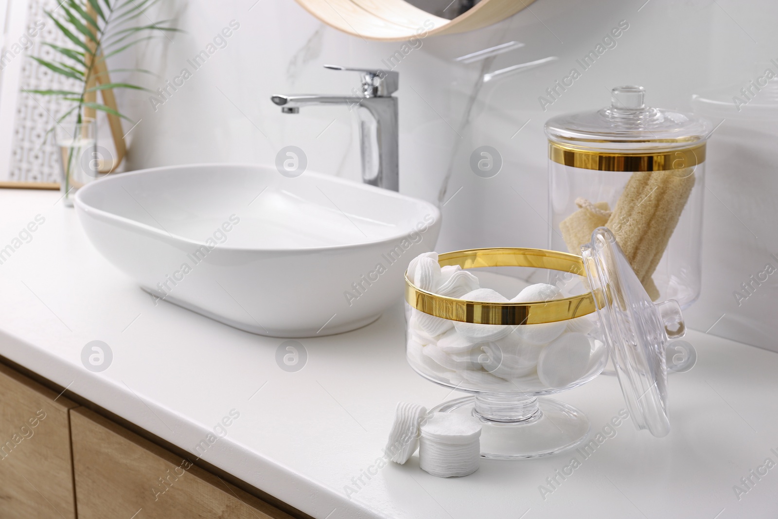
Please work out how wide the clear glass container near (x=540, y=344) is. Approx. 183 mm
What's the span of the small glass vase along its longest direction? Approx. 151 mm
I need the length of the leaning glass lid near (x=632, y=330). Approx. 191 mm
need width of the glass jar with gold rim Approx. 182 mm
